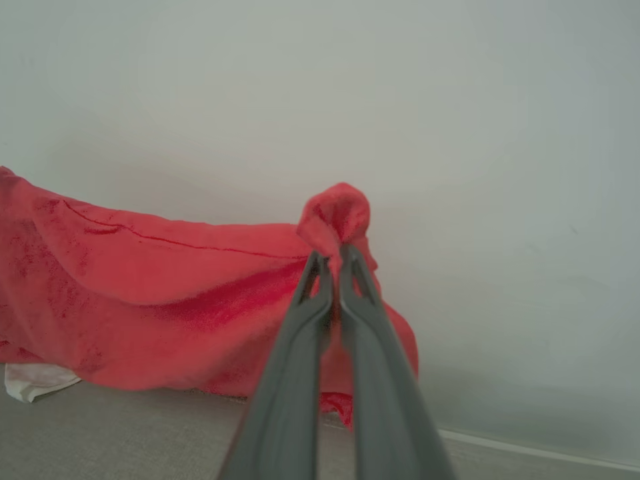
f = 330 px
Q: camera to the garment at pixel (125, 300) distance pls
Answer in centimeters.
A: The depth is 17.9 cm.
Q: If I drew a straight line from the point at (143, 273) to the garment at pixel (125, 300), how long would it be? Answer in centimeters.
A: I get 1.8 cm.
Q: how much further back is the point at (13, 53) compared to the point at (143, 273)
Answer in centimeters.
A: By about 12.6 cm.
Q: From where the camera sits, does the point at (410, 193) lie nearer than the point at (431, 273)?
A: yes
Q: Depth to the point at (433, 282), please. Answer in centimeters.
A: Estimated at 33.8 cm.
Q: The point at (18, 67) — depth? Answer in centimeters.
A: I'd say 31.3 cm.
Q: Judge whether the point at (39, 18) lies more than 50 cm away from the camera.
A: no
